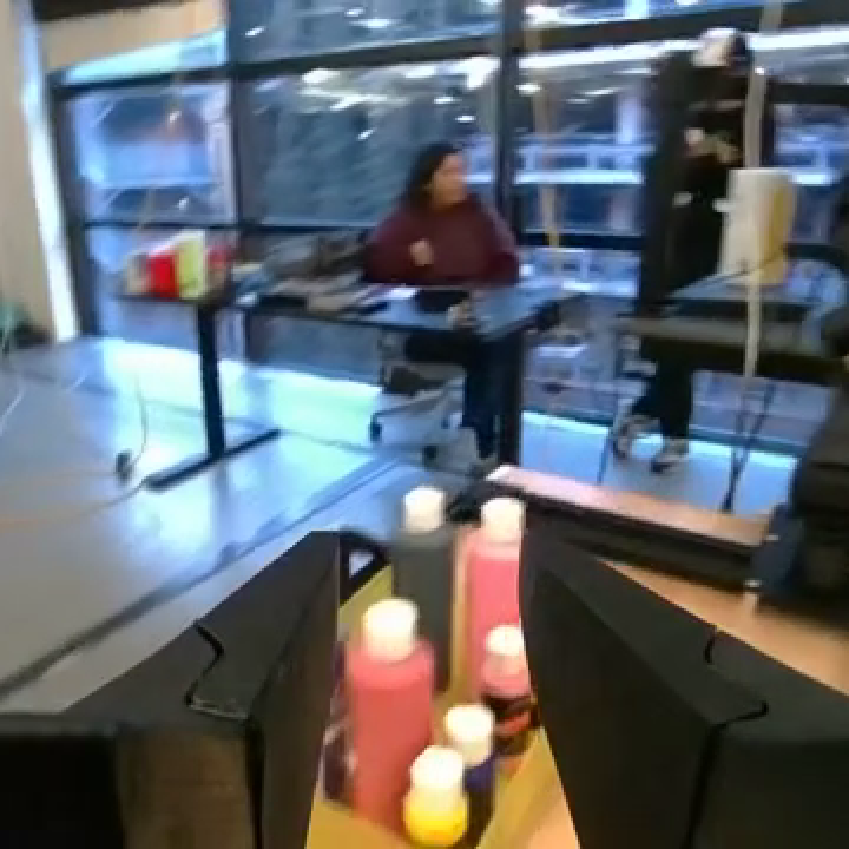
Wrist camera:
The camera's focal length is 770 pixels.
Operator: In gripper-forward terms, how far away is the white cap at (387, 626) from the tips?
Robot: Roughly 25.9 cm ahead of the tips.
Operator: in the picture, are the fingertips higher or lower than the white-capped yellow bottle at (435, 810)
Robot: The fingertips are higher in the picture.
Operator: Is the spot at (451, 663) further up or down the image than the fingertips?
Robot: The spot at (451, 663) is further down in the image.
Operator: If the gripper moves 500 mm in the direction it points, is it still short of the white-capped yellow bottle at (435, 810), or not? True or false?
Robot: False
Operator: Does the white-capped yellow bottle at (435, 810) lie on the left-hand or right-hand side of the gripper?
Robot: My answer: right.
